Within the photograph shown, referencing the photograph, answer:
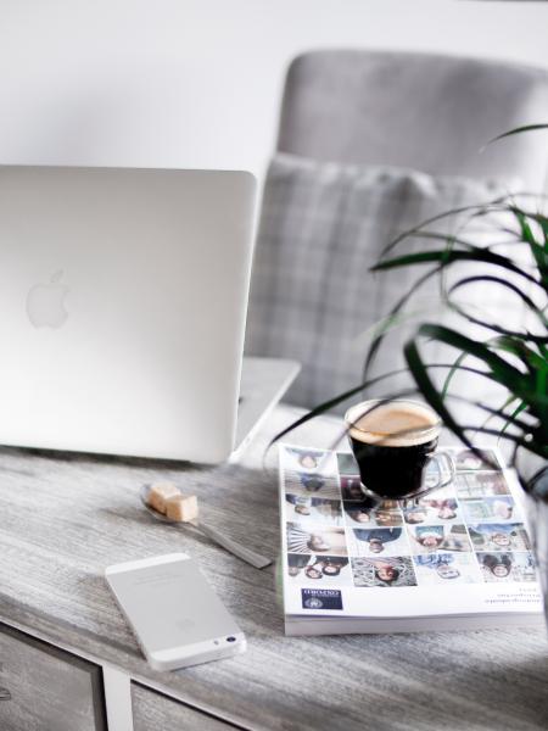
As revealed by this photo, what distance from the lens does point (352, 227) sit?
160 cm

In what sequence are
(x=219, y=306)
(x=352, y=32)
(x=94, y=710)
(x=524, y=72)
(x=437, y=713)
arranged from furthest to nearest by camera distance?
(x=352, y=32) → (x=524, y=72) → (x=219, y=306) → (x=94, y=710) → (x=437, y=713)

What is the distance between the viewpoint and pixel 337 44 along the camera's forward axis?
2.13 m

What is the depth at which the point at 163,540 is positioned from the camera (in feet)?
2.97

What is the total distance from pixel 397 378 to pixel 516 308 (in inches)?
10.6

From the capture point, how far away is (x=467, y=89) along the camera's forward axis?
5.25 feet

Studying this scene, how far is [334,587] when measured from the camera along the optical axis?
78 centimetres

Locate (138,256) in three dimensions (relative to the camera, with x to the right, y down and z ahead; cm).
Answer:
(-15, -12, 97)

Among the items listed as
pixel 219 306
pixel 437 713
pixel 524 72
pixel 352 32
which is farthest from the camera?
pixel 352 32

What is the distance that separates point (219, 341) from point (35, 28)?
1.92 meters

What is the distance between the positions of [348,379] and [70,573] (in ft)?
2.82

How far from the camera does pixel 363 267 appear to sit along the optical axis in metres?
1.59

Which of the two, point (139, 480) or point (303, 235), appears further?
point (303, 235)

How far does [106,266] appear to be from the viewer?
0.98m

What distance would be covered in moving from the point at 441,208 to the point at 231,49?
39.7 inches

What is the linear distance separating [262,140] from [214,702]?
1.83m

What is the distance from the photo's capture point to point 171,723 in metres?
0.76

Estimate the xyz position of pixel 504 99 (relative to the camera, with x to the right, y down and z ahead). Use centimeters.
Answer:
(42, -48, 157)

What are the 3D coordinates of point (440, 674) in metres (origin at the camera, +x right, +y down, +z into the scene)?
(0.14, 0.25, 0.70)

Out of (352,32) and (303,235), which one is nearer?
(303,235)

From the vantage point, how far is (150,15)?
2328 mm

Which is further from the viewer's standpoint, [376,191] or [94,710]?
[376,191]

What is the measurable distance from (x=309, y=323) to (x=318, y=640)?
0.94m
